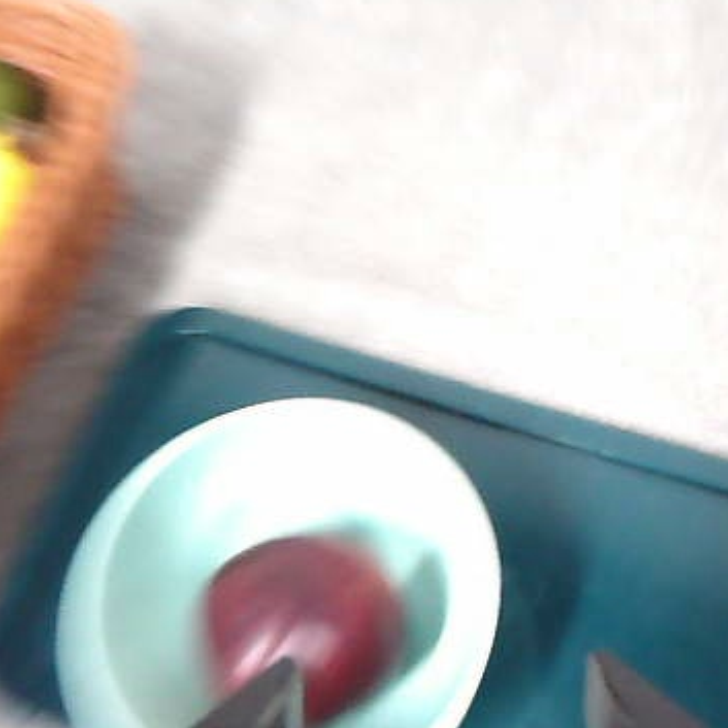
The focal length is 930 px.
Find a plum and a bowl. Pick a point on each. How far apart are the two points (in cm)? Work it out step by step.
Plum: pixel (304, 619), depth ~ 25.2 cm
Bowl: pixel (135, 590), depth ~ 27.9 cm
Offset in the image plane ~ 5.5 cm
Depth offset = 27.9 - 25.2 = 2.7 cm
Distance = sqrt(offset in the image plane**2 + depth offset**2) = sqrt(5.5**2 + 2.7**2) = 6.1 cm
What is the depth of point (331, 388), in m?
0.34
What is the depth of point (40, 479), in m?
0.35
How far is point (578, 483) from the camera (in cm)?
31.6
